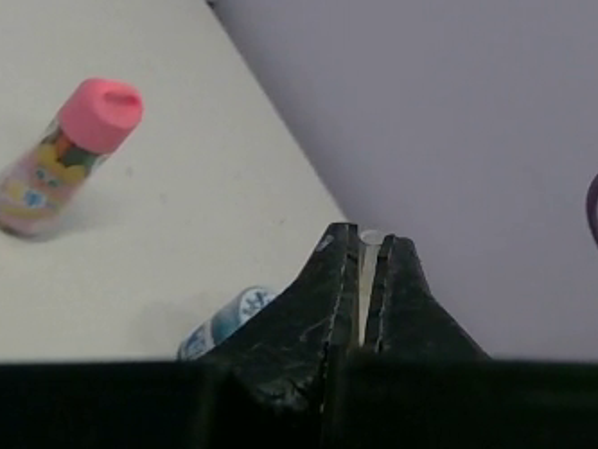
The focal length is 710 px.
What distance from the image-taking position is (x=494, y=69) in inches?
30.37

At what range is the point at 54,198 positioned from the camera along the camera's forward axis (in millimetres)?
485

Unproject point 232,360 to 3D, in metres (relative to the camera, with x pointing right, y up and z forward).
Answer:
(-0.007, -0.015, 0.084)

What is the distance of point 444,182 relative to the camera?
32.18 inches

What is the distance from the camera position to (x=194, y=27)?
34.73 inches

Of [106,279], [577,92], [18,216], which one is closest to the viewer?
[18,216]

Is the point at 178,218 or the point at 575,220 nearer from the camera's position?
the point at 178,218

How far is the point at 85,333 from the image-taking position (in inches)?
19.59

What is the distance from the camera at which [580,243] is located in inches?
28.92

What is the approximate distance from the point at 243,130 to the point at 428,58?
0.233 metres

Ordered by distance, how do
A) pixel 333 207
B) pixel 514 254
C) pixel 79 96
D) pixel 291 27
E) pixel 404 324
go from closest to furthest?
pixel 404 324
pixel 79 96
pixel 514 254
pixel 333 207
pixel 291 27

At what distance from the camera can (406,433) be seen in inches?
1.36

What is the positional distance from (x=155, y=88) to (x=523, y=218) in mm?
418

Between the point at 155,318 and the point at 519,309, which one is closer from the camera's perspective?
the point at 155,318

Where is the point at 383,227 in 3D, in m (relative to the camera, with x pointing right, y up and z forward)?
(0.105, -0.003, 0.868)

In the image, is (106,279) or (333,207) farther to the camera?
(333,207)

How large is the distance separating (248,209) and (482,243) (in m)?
0.273

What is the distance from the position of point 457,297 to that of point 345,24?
365 mm

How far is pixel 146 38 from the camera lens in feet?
2.586

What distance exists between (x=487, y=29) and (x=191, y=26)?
36.2 cm

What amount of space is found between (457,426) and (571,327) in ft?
2.558

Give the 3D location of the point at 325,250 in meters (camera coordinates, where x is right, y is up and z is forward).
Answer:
(0.005, -0.005, 0.133)

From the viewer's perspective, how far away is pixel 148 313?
54.5cm
